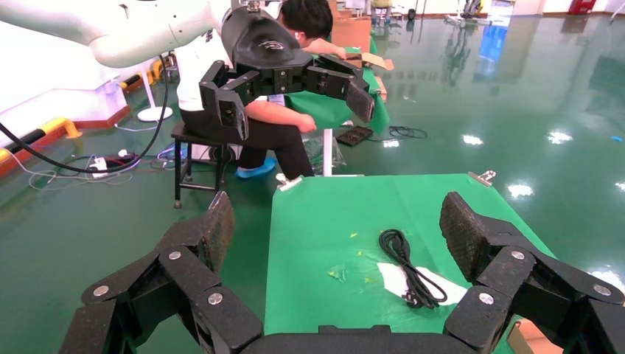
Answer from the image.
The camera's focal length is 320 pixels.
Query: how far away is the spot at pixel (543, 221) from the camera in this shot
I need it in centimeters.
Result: About 182.3cm
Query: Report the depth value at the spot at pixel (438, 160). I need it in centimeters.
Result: About 235.6cm
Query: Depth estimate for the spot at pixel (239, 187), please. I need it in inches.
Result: About 84.4in
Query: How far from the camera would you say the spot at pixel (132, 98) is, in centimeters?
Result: About 335.7cm
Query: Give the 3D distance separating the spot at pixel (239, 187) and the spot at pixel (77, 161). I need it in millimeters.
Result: About 1243mm
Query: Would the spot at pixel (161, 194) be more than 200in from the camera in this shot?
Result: No
